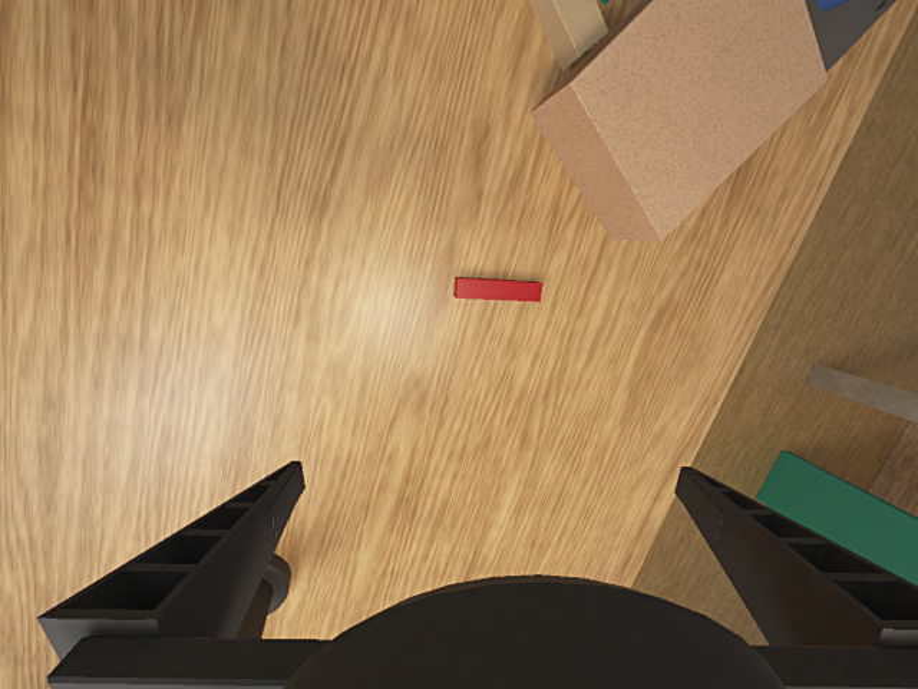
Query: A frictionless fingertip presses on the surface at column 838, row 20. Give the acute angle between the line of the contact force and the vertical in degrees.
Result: 0
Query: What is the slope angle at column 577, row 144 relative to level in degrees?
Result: 90
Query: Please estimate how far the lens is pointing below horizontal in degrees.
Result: 68
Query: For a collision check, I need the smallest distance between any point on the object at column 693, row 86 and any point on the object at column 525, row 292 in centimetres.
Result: 9.8
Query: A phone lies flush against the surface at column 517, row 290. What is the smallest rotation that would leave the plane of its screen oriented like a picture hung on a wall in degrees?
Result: 89
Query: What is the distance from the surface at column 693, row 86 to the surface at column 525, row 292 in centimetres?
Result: 22.7
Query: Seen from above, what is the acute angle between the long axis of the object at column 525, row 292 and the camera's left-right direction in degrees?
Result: 5
